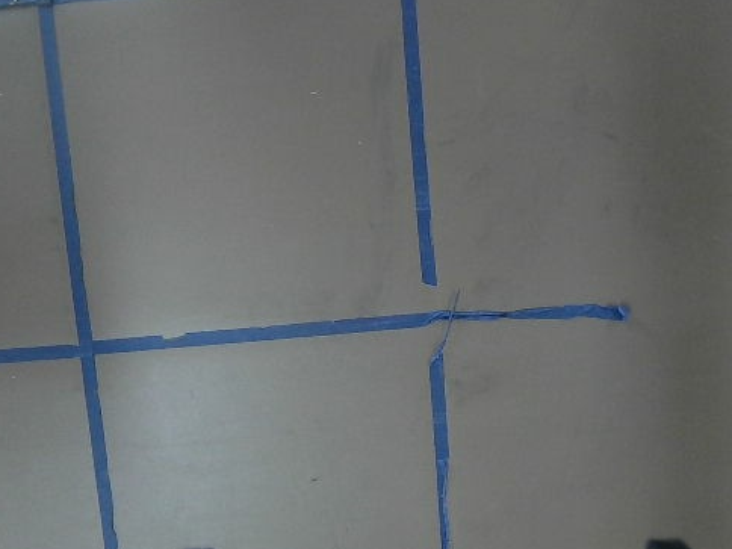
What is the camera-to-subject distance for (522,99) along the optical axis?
0.479 metres

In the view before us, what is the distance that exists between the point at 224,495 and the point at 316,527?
0.071 meters

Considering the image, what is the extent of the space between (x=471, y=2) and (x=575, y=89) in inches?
3.59

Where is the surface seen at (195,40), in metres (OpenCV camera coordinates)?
(-0.114, -0.157, 0.479)

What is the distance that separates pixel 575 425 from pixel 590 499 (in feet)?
0.186

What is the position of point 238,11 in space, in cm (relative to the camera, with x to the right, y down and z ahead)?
(-8.5, -17.5, 47.8)

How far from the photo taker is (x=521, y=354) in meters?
0.492

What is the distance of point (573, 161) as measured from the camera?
48.2cm

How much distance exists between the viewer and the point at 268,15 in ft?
1.566

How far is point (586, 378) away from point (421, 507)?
15.0 cm

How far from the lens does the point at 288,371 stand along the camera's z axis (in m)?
0.495

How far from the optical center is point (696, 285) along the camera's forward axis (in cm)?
48.7

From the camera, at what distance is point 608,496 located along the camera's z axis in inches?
19.66

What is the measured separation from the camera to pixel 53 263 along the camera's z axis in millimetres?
491

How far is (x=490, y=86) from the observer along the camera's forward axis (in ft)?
1.572

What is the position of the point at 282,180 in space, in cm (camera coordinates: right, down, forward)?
(-5.7, -6.4, 48.5)

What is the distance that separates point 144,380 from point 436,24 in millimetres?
317

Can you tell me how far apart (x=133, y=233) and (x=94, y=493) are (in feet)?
0.626
